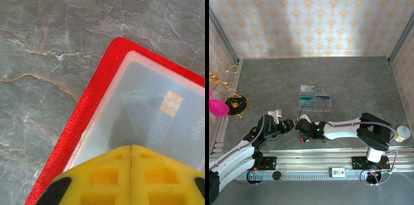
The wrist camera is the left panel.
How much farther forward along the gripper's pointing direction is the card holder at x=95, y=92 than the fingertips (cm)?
Approx. 2.2 centimeters.
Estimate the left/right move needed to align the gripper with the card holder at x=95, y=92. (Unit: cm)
Left: 2.0 centimeters.
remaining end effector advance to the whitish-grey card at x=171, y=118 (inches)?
Approx. 0.5 inches.
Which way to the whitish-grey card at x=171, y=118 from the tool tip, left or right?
Right.
